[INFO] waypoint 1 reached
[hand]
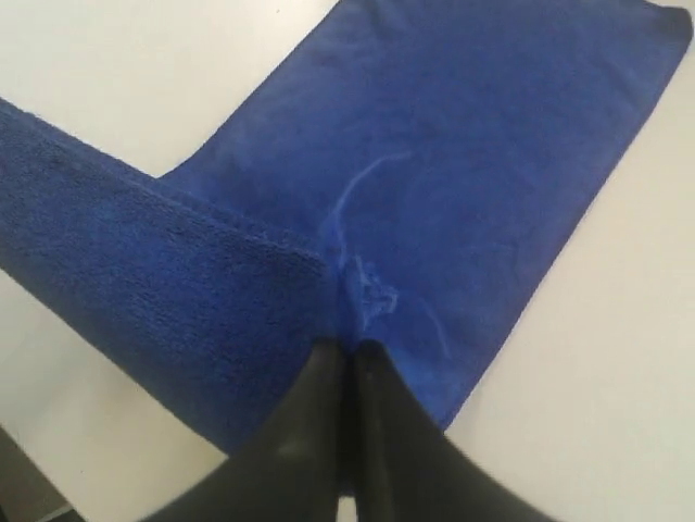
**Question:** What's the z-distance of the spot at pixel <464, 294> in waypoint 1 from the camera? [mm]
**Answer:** Close to 369 mm.

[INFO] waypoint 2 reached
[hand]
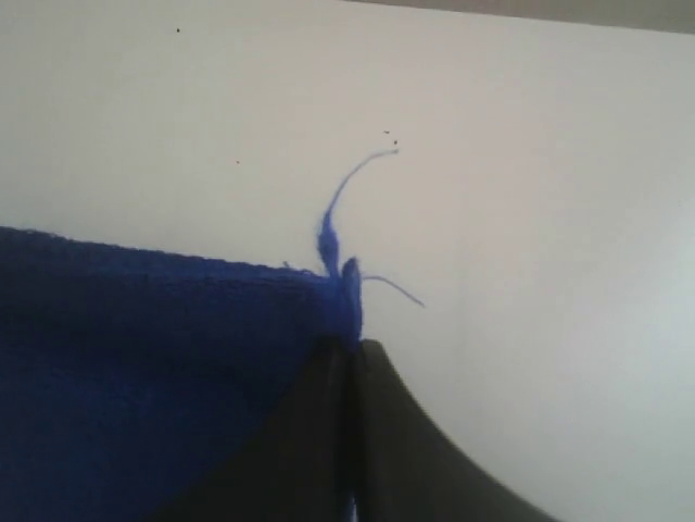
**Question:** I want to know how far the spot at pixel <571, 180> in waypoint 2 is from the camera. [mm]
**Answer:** Its depth is about 205 mm.

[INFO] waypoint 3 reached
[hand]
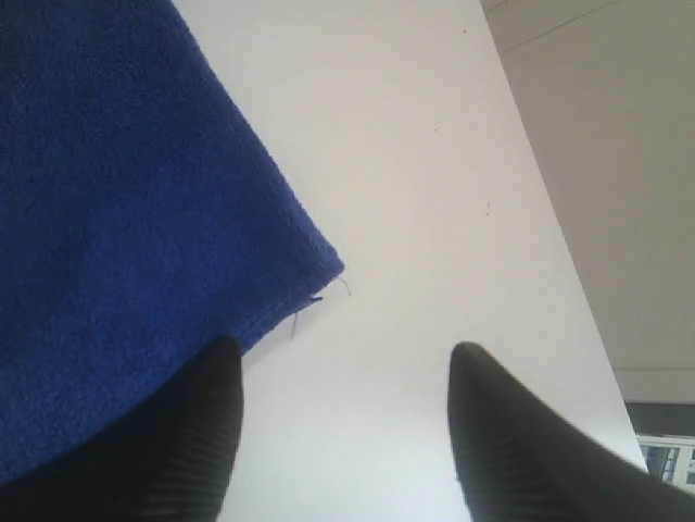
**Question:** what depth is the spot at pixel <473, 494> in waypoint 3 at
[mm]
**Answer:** The depth is 101 mm.

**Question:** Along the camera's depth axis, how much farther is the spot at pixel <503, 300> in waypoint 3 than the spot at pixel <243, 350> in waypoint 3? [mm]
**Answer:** 137 mm.

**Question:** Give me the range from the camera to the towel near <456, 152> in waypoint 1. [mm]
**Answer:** It's roughly 422 mm from the lens.

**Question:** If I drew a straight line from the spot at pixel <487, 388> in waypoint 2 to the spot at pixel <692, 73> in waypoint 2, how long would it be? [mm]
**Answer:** 184 mm

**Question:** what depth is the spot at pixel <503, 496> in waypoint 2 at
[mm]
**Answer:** 65 mm.

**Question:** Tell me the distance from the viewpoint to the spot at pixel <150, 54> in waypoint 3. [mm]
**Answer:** The depth is 175 mm.

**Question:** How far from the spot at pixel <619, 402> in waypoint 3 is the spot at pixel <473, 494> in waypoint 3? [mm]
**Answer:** It comes to 367 mm.

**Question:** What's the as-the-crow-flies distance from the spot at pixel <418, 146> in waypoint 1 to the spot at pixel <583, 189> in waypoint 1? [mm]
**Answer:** It comes to 127 mm.

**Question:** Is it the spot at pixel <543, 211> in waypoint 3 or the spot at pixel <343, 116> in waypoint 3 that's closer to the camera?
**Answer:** The nearer one is the spot at pixel <343, 116> in waypoint 3.

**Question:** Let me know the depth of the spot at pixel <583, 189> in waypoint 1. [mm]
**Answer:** 395 mm.

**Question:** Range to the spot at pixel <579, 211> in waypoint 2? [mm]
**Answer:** About 197 mm.

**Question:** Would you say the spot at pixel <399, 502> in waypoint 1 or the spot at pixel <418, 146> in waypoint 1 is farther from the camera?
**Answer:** The spot at pixel <418, 146> in waypoint 1 is farther.

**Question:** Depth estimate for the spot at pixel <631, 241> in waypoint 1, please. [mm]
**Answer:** Roughly 374 mm from the viewpoint.

